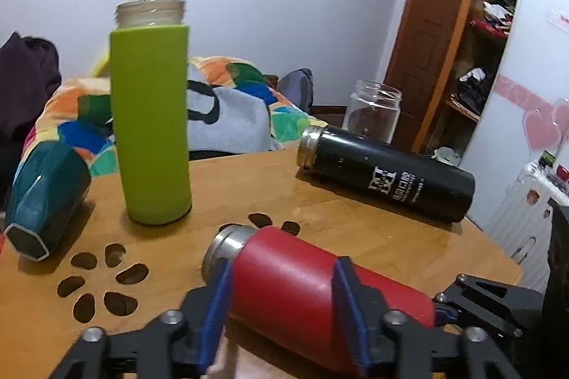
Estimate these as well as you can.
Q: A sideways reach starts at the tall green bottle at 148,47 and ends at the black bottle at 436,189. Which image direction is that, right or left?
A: Right
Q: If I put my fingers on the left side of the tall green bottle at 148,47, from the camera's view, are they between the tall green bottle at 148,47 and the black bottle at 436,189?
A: No
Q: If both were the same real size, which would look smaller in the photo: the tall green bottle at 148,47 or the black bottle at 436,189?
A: The black bottle
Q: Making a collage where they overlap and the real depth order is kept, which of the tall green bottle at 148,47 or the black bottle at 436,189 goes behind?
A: The black bottle
